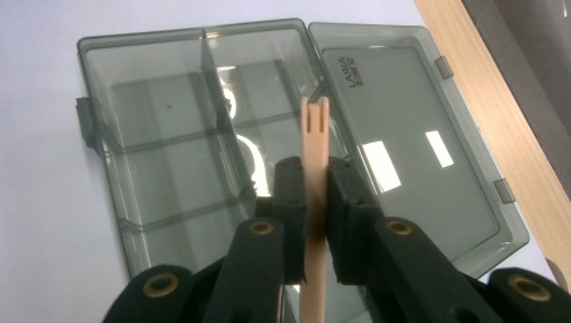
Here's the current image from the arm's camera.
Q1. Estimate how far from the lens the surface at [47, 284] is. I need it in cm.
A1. 15.0

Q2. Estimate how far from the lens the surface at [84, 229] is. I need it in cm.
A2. 16.1

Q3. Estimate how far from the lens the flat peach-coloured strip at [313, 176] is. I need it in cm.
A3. 8.6

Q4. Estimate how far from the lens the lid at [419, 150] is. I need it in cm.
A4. 23.4

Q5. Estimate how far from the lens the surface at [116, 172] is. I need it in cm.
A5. 17.1

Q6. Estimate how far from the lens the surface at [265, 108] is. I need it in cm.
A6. 21.0

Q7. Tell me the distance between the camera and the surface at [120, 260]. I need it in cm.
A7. 16.1

